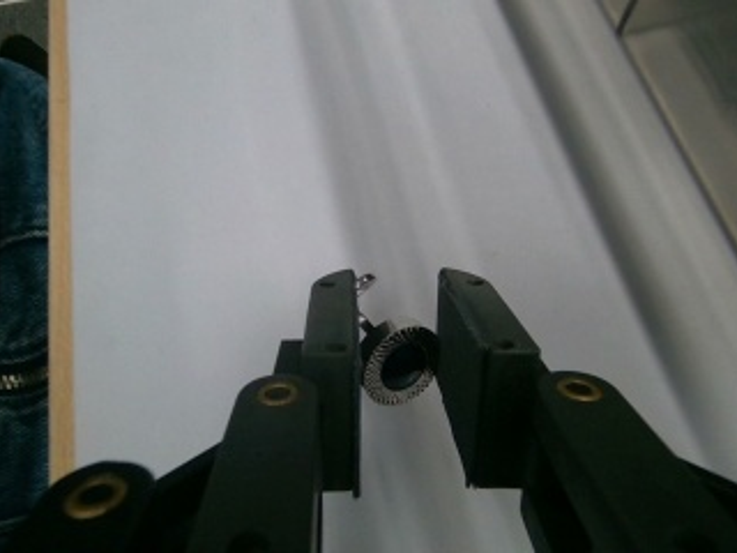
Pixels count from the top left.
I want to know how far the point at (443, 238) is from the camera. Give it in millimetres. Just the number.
148
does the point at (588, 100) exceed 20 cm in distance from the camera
No.
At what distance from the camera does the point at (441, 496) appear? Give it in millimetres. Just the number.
123
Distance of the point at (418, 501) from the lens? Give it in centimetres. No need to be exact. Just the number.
12
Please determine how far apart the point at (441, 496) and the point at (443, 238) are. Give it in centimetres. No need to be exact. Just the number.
7
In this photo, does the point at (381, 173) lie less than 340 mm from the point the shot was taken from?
Yes.
